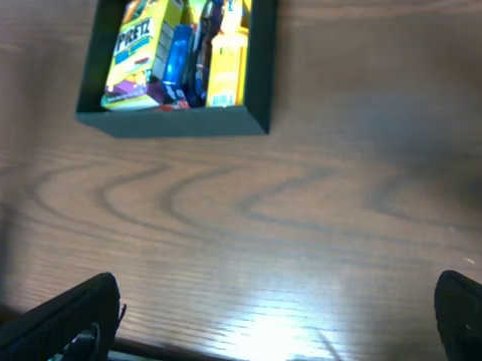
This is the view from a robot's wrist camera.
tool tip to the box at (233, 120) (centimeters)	26.8
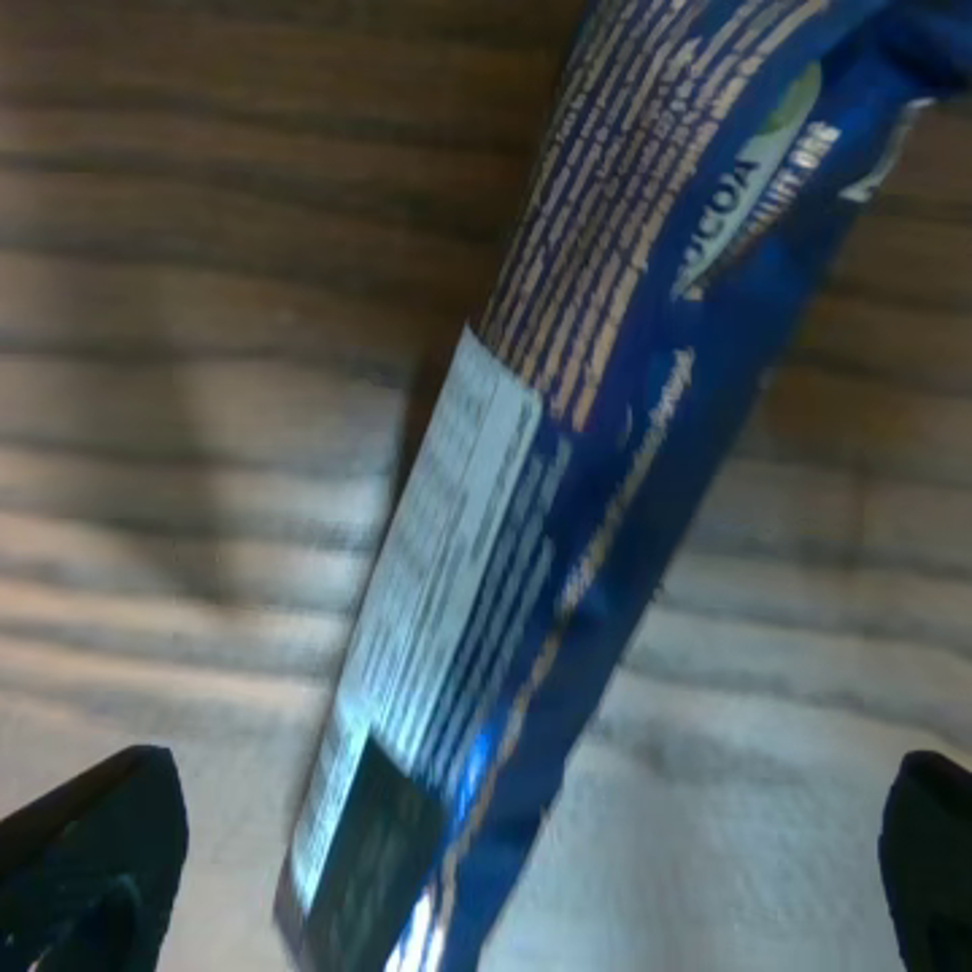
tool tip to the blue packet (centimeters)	7.1
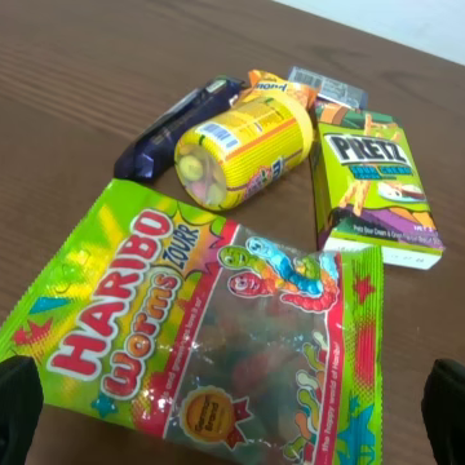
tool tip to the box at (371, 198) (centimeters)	21.8
